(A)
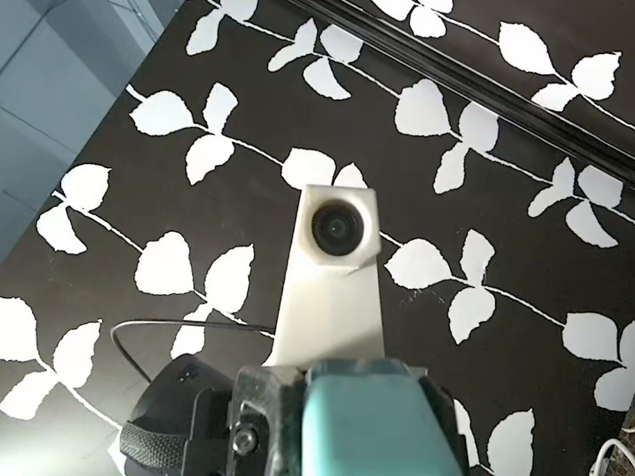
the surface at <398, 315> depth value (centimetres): 71.5
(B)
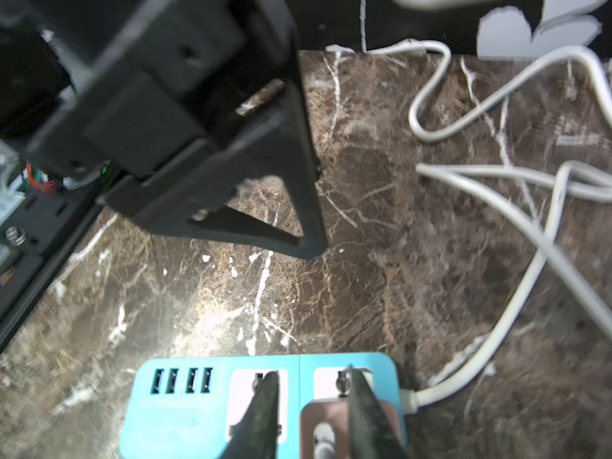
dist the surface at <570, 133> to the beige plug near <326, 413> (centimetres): 33.8
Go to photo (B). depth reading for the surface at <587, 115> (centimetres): 26.6
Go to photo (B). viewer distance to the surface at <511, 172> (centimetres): 23.4
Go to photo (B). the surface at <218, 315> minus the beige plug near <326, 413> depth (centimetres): 10.1
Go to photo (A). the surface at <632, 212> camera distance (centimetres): 71.7
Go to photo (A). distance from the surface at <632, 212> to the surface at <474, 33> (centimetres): 37.9
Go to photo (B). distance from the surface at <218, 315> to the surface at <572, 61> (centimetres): 47.2
